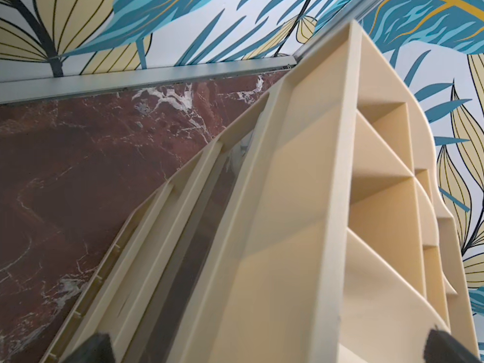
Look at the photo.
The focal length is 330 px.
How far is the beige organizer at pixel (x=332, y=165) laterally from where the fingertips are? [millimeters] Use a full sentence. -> To line the gripper up with the beige organizer at pixel (x=332, y=165), it needs to move 20 mm right.
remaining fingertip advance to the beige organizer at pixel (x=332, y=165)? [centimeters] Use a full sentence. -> Looking down the gripper's axis, the fingertips are behind the beige organizer at pixel (x=332, y=165) by 3.0 cm.
